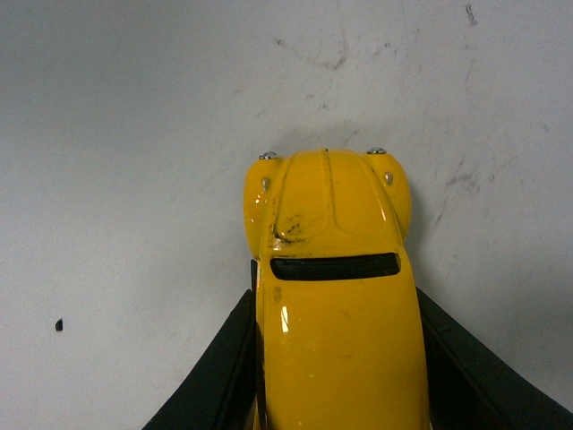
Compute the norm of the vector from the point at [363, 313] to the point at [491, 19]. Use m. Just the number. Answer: 0.126
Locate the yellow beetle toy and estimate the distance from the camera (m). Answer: [333, 296], 0.080 metres
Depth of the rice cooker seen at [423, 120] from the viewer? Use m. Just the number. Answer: Not in the image.
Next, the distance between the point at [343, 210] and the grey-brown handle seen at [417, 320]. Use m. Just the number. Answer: Not in frame.
